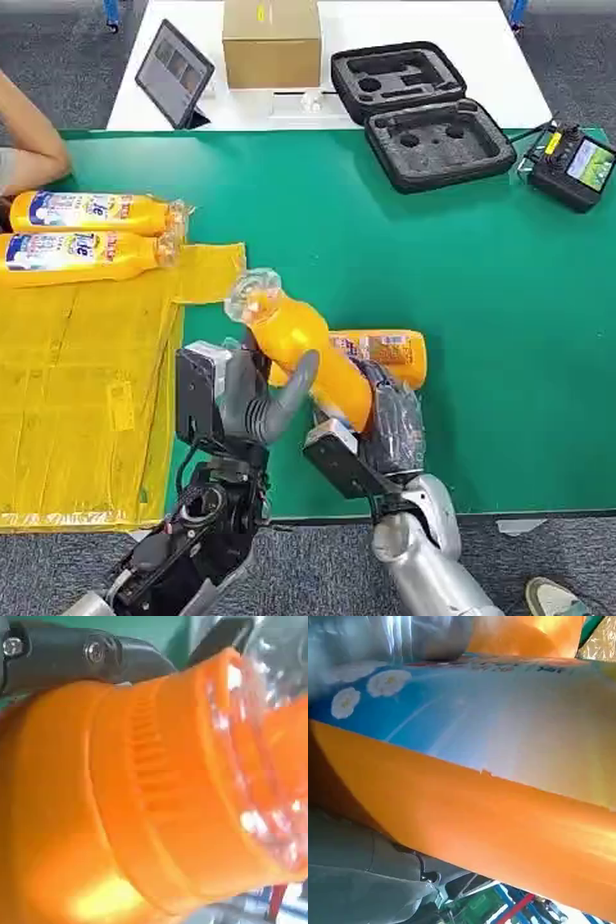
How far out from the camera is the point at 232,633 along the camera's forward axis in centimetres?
82.1

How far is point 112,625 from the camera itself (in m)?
0.527

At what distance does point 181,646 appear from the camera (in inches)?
28.72

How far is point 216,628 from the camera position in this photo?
82.7cm
